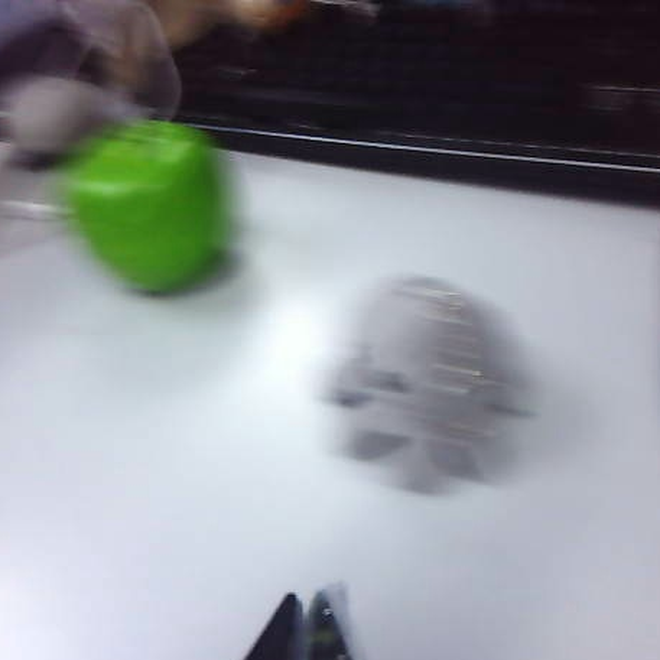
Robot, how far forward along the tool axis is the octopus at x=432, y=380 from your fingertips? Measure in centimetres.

Around 12.5 cm to go.

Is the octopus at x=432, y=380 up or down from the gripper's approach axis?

It's down in the gripper's frame.

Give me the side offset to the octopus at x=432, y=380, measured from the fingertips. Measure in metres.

0.030 m right or so.

